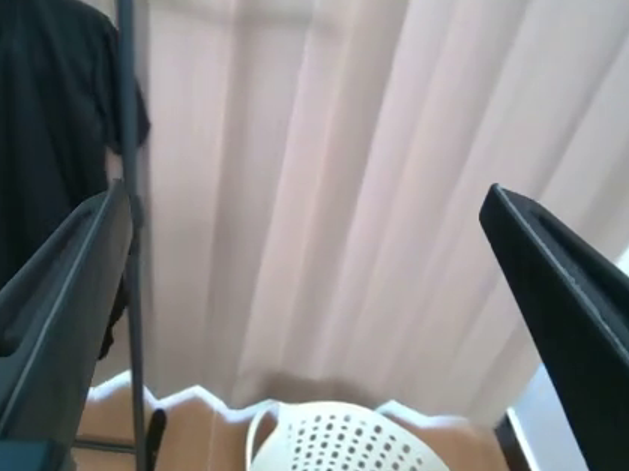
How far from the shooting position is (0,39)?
22.21 inches

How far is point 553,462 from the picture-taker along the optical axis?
111.0 cm

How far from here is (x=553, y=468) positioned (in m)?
1.114

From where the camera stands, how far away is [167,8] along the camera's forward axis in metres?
0.598

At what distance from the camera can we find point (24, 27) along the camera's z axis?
1.868 ft

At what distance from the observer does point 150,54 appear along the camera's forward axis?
63.7 cm
